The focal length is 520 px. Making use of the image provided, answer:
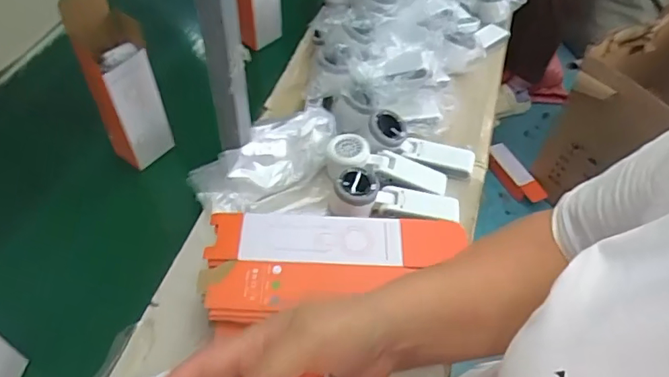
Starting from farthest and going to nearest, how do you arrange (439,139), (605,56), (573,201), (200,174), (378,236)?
(605,56) > (439,139) > (200,174) > (378,236) > (573,201)

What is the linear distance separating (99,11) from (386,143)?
1.274ft

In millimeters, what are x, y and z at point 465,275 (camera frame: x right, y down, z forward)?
(85, 57, 338)

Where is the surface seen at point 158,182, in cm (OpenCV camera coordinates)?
(-29.5, -1.1, 87.4)

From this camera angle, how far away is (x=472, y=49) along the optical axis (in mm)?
845

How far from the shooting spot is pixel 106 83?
612 mm

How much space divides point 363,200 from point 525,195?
115.0 cm

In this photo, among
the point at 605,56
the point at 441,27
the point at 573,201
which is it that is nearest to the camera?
the point at 573,201

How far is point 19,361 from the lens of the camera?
54.9 cm

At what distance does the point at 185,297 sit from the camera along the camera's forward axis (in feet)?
1.97

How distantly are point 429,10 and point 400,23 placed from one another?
0.10 metres

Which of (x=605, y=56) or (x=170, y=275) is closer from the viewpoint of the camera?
(x=170, y=275)

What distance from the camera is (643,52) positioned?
1454 millimetres

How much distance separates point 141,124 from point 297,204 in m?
0.22

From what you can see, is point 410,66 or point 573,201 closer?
point 573,201

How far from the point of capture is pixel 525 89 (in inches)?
74.68

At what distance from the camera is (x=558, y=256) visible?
343mm

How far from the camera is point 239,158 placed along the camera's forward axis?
26.11 inches

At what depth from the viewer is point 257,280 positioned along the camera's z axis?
1.745 feet

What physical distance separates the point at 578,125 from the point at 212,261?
47.20 inches

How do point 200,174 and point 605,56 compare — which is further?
point 605,56

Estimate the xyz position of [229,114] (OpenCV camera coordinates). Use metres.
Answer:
(-0.123, -0.086, 0.610)

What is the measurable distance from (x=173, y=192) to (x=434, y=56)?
48.3 cm
